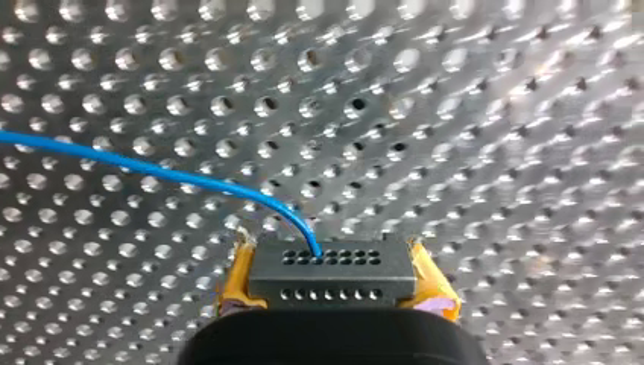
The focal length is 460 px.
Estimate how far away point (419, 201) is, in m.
0.218
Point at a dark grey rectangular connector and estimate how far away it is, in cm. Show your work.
Position in the image: (360, 277)
Endpoints: (251, 272), (412, 272)
Apparent size = 412 - 251 = 161 px
Physical size ≈ 4.1 cm
Distance from the camera = focal length * physical size / apparent size = 460 * 4.1 / 161 = 11.7 cm
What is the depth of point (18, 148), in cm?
22.3
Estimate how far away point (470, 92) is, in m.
0.192
